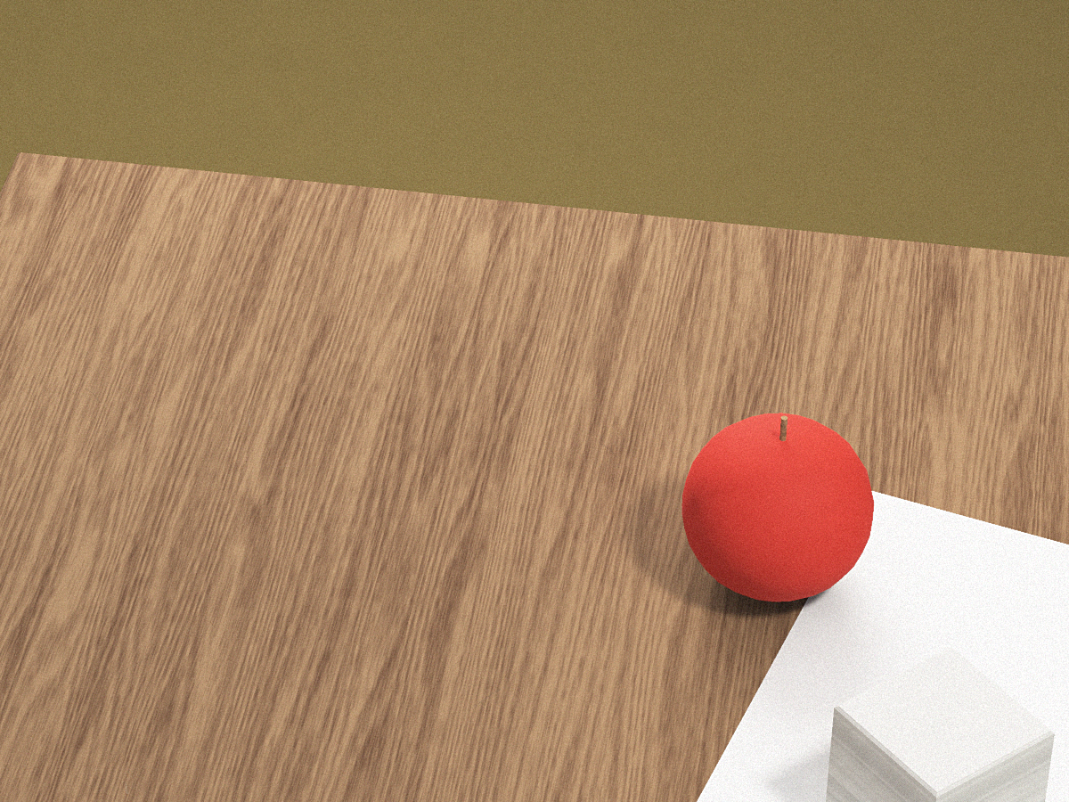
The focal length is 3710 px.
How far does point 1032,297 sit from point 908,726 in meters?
0.332

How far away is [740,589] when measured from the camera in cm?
138.7

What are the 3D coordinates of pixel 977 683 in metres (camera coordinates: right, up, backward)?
(0.154, -0.099, -1.295)

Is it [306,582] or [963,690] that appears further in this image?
[306,582]

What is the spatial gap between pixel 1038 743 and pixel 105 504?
1.274 feet

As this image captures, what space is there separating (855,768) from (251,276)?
40.0 cm

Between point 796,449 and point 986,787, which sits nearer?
point 986,787

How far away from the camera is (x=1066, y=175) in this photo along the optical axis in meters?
2.748

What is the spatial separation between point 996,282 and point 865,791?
0.344 m

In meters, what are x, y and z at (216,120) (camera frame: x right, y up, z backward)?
(-0.238, 0.210, -2.787)

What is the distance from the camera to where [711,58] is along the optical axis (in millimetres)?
2863

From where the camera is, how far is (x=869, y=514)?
1385 mm

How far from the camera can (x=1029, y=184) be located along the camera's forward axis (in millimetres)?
2738

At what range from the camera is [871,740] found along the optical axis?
4.178 feet

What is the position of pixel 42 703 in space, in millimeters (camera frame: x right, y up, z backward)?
(-180, -111, -1358)

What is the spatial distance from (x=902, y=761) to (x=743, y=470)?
15.2cm

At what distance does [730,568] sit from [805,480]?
0.044 metres

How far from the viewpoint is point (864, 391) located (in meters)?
1.508

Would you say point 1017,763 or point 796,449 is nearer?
point 1017,763

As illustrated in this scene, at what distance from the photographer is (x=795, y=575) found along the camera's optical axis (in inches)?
54.05

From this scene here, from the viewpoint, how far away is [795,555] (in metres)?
1.368
